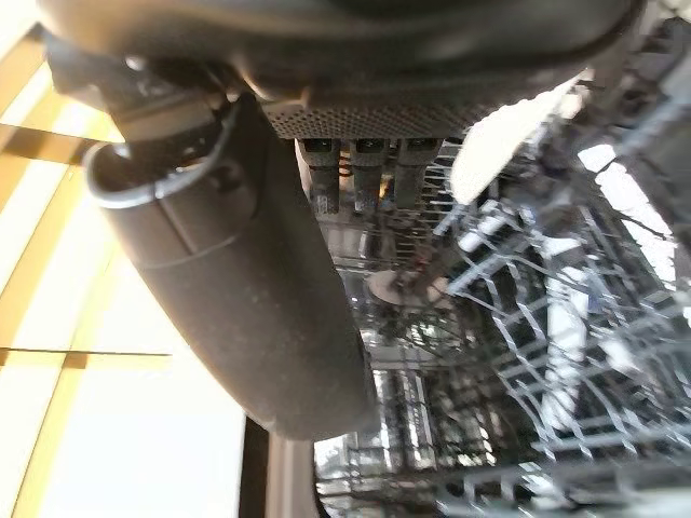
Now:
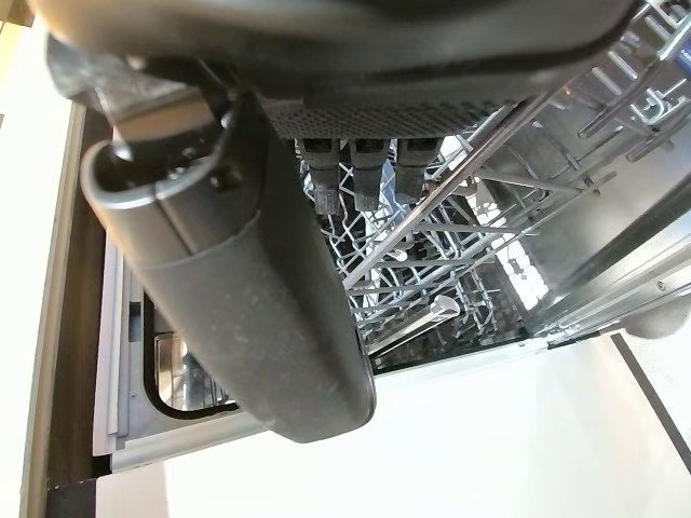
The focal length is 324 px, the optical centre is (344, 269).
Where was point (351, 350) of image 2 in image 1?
on the gripper
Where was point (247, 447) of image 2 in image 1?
out of view
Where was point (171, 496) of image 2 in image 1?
out of view
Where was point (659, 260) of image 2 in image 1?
out of view
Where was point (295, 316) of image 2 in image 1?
on the gripper
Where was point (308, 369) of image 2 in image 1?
on the gripper
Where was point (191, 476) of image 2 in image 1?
out of view
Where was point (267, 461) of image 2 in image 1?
out of view
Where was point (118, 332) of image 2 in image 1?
hidden
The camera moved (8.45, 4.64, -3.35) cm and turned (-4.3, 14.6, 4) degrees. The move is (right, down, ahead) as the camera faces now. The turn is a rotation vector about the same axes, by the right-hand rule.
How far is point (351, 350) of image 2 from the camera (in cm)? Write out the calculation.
In image 1: it moves with the camera, so can't triangulate
Estimated depth ≈ 7.2 cm
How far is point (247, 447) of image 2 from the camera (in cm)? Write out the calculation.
In image 1: out of view, so can't triangulate
Estimated depth ≈ 22.7 cm
